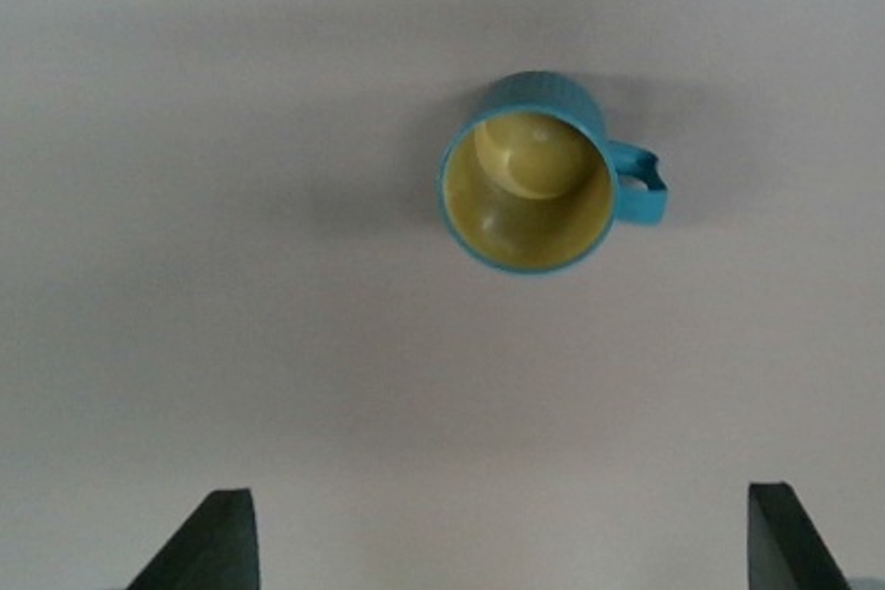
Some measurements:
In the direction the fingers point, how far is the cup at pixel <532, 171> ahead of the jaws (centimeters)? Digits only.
32.0
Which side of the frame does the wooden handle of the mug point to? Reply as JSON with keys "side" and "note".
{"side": "right", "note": "the handle isn't wooden, it looks like the same smooth material as the mug's outside"}
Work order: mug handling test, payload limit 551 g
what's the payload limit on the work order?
551 g
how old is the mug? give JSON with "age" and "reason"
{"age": null, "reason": "can't tell an object's age from the photo"}
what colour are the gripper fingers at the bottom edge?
dark grey or black
